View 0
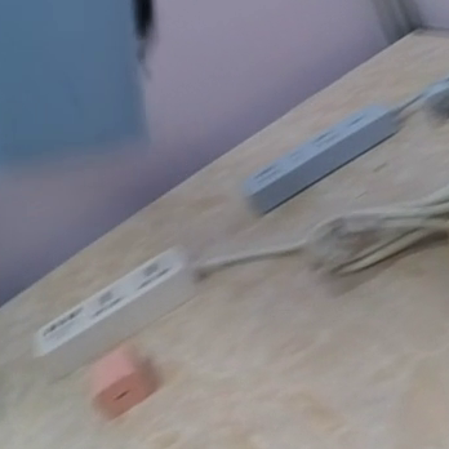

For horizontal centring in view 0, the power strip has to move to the right.
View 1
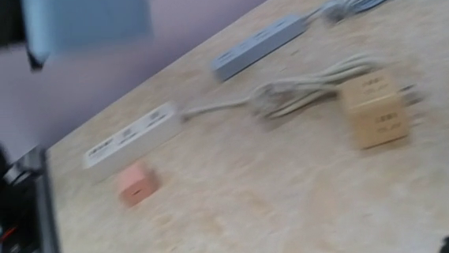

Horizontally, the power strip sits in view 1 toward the left.
